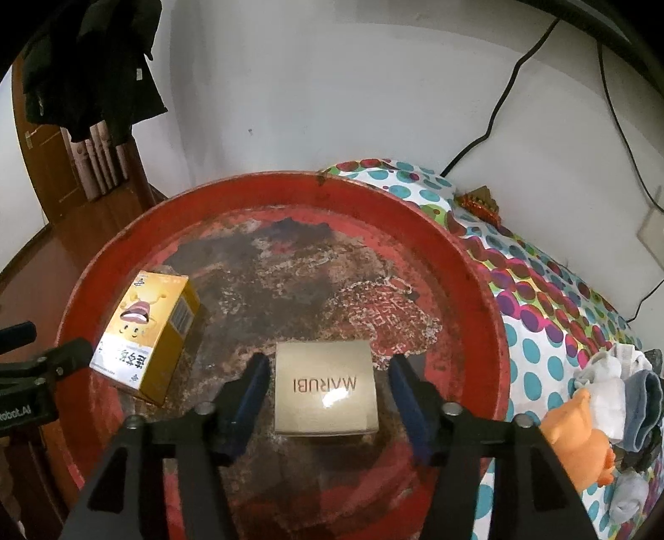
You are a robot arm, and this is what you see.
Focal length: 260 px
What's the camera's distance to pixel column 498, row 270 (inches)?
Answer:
It's 9.2 in away.
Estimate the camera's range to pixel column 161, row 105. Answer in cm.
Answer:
The camera is 56.6 cm from pixel column 161, row 105.
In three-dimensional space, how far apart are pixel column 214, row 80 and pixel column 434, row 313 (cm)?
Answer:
~73.5 cm
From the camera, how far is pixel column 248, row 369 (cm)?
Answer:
Looks like 9.5 cm.
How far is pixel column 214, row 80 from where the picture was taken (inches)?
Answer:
That's 19.5 in.
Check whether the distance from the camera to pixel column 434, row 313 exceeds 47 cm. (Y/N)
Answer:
N
